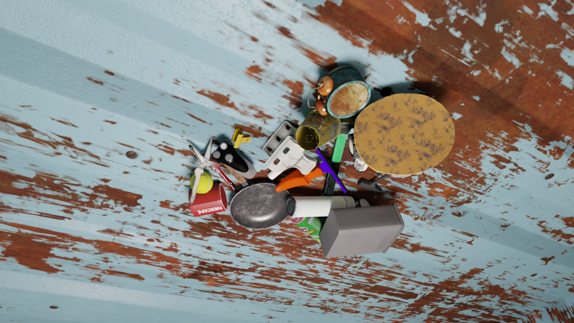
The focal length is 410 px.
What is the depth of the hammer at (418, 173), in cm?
120.0
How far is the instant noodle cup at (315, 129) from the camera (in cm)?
105.0
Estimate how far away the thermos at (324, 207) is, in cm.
132.3
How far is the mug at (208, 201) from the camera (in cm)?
126.3
